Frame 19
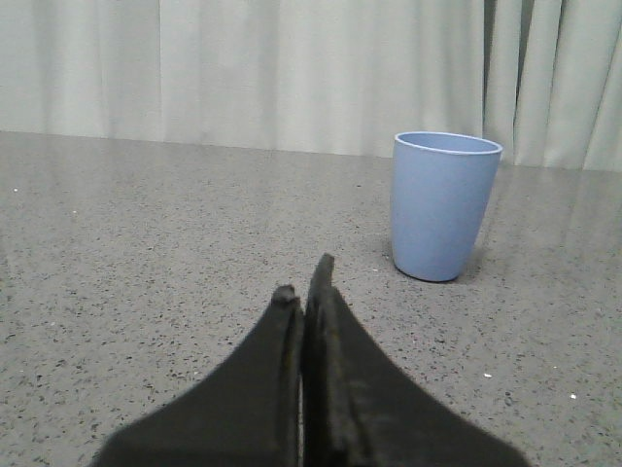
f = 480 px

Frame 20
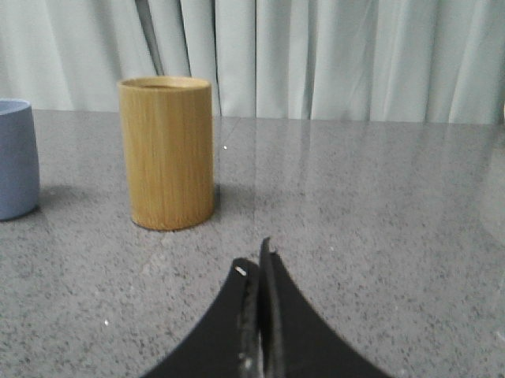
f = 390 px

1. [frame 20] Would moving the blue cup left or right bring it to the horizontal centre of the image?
Right.
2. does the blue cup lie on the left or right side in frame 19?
Right.
